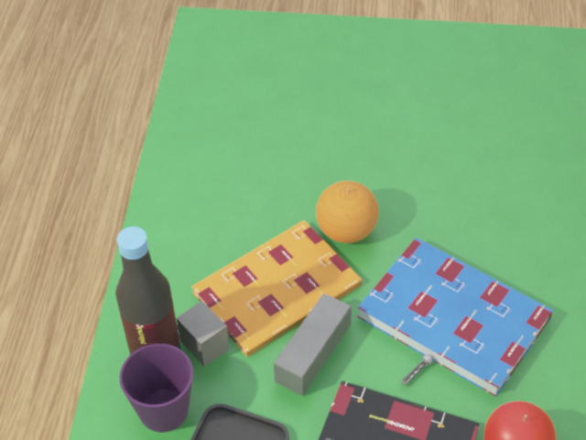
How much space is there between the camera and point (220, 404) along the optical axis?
51.01 inches

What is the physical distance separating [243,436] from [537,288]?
0.412 m

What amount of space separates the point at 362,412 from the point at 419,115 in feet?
1.608

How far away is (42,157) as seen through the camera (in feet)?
7.909

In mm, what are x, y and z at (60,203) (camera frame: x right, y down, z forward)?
(-477, -35, 2329)

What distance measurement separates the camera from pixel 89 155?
2.411m

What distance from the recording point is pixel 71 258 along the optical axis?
2238 millimetres

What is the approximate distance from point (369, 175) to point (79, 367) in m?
0.813

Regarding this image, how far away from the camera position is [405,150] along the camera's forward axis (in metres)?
1.552

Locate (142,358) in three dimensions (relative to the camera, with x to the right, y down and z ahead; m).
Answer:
(-0.169, 0.156, 1.273)

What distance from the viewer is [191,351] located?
1347 millimetres

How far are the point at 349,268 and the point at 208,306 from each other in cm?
18.2

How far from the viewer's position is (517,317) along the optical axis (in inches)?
53.19

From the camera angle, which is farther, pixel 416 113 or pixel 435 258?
pixel 416 113

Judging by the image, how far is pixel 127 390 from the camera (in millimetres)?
1255

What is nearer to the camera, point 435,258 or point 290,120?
point 435,258

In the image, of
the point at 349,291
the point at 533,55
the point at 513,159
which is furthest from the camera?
the point at 533,55

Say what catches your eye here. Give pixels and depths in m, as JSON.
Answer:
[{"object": "bottle", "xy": [144, 295], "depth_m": 1.212}]
